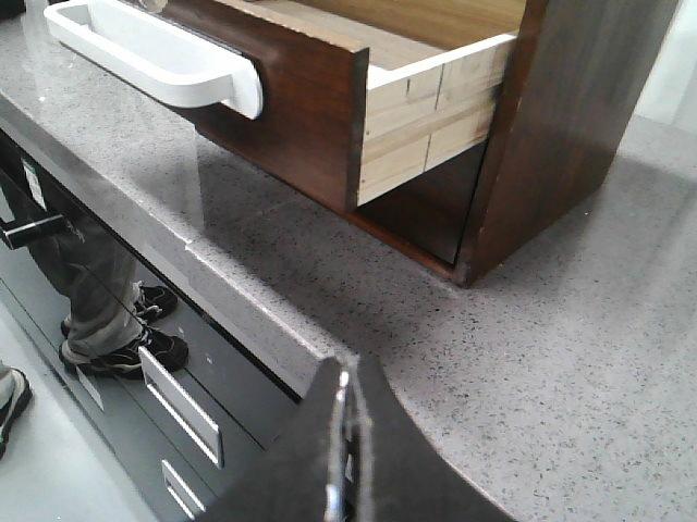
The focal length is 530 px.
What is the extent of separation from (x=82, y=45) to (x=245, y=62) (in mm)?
113

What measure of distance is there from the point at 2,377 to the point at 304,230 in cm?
111.4

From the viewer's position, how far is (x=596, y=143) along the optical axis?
45.9cm

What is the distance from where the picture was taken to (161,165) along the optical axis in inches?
20.25

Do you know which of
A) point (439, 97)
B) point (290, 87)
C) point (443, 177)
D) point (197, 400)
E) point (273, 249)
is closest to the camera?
point (290, 87)

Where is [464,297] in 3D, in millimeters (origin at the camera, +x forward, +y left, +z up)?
(387, -81, -35)

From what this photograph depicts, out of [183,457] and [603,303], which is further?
[183,457]

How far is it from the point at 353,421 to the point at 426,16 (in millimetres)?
419

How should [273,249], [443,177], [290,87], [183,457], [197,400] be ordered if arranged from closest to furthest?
[290,87], [443,177], [273,249], [197,400], [183,457]

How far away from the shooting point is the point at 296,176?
0.896ft

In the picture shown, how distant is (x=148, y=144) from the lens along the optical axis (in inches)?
21.65

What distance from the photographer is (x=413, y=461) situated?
0.242ft

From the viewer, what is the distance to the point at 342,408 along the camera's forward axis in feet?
0.292

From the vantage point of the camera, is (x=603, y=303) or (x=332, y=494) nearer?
(x=332, y=494)

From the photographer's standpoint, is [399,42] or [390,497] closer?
[390,497]

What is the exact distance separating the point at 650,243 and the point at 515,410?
25.1cm

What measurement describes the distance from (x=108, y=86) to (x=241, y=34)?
1.601 ft

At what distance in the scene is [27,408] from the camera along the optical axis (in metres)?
1.261

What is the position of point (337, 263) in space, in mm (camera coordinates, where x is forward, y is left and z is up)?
(411, 12, -11)

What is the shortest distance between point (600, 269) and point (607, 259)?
0.73 inches

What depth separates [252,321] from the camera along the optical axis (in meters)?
0.380

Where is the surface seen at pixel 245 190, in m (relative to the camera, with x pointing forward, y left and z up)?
(0.491, 0.099, 0.054)

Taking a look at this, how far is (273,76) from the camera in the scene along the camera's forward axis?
251 millimetres
